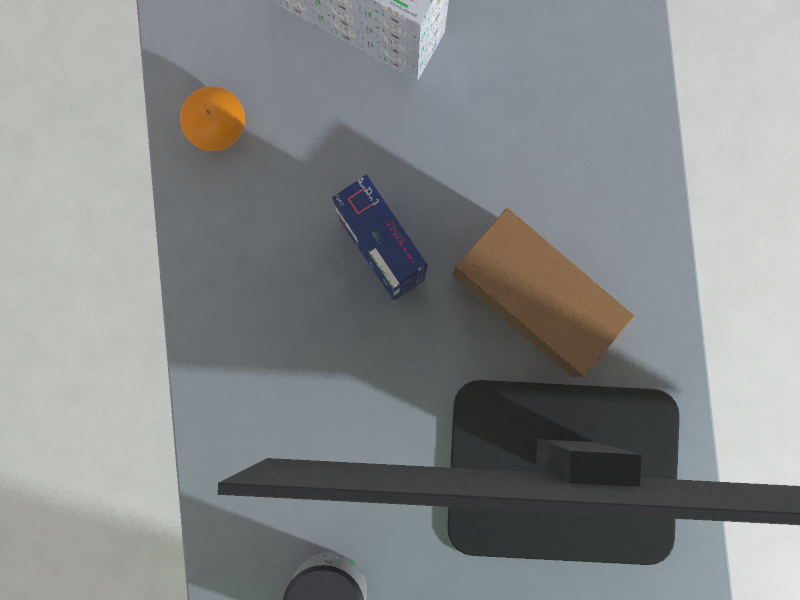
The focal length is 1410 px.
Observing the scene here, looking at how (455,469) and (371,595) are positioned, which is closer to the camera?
(455,469)

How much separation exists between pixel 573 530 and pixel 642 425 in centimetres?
12.2

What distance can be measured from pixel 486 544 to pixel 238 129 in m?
0.466

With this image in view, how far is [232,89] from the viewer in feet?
4.600

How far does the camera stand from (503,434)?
1.370m

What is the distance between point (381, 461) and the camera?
1378mm

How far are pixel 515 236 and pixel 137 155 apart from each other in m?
1.175

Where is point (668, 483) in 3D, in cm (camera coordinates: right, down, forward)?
(22.7, 15.5, 119.3)

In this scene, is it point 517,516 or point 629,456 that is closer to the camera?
point 629,456

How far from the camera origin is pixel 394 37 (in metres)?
1.278

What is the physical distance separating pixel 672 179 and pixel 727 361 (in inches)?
38.44

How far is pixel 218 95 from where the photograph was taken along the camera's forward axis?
134.9cm

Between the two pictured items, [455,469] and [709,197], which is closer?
[455,469]

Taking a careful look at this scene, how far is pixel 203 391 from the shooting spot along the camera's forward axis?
1.383 m

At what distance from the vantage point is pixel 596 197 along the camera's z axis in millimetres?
1395

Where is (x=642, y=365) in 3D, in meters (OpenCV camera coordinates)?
(0.238, 0.064, 1.384)

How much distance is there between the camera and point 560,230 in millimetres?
1393
